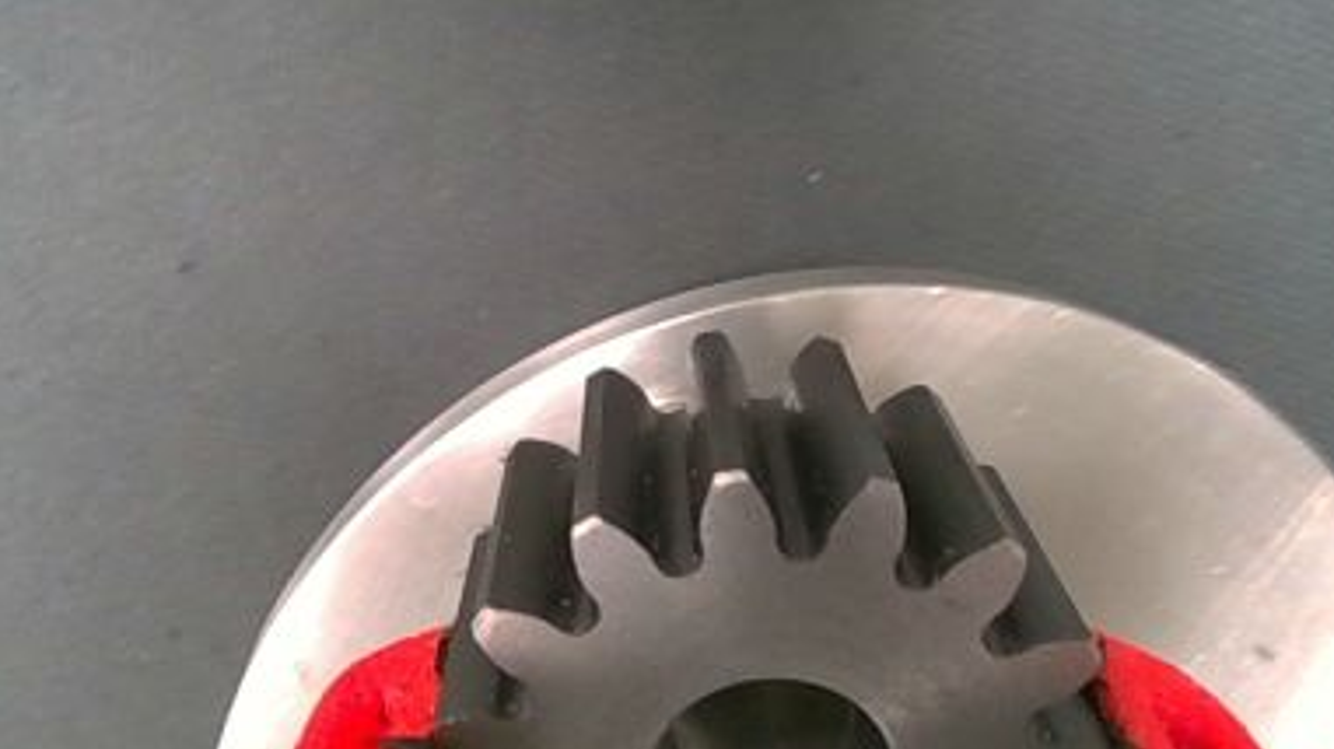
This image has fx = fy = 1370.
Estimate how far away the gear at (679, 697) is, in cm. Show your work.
True span ≈ 4.0 cm
Edge pixels: (438, 740), (1082, 626)
Span in the image = √((1082 - 438)² + (740 - 626)²) = 654 px
Depth = focal length · true span / span in the image = 1370 · 4.0 / 654 = 8.4 cm
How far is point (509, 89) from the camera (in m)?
0.13
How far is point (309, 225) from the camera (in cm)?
13.3
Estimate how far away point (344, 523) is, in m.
0.14
